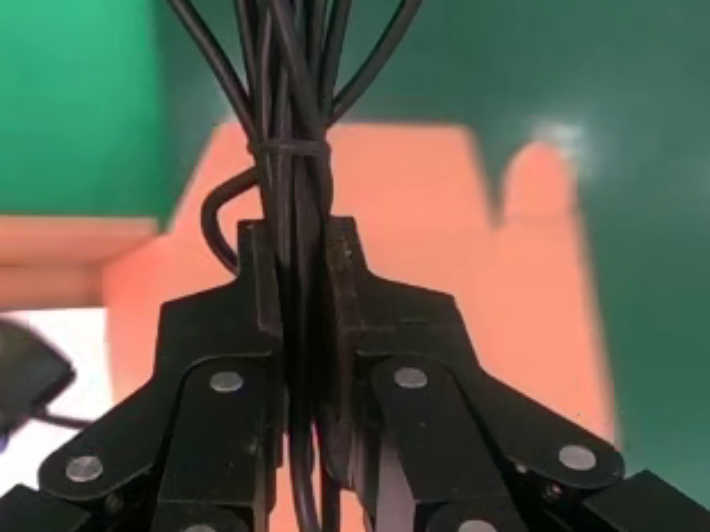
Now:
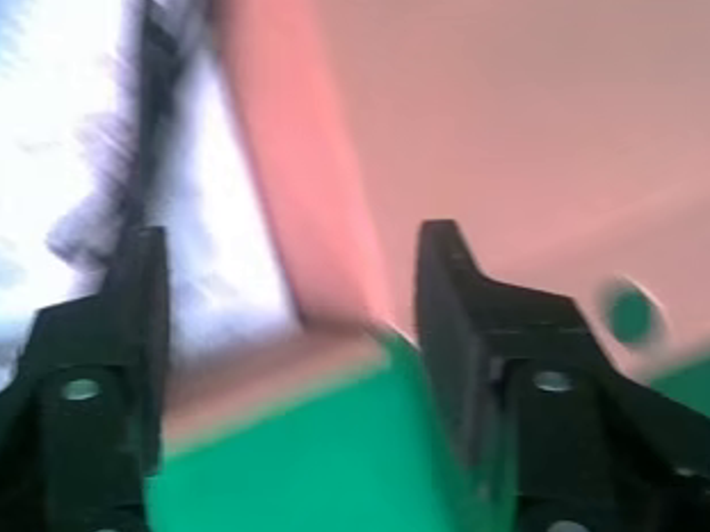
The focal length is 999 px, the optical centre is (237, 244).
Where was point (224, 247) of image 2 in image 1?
out of view
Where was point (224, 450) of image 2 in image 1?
out of view
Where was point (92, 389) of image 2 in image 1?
on the gripper
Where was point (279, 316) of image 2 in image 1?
out of view
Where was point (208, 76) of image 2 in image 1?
out of view
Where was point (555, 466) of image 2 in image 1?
on the gripper
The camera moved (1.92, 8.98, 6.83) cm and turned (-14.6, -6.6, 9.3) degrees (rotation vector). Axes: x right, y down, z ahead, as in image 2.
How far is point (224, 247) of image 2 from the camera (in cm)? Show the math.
In image 1: out of view, so can't triangulate
Depth by eye: about 34.7 cm
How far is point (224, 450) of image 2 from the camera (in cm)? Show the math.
In image 1: out of view, so can't triangulate
Depth by eye: about 34.3 cm
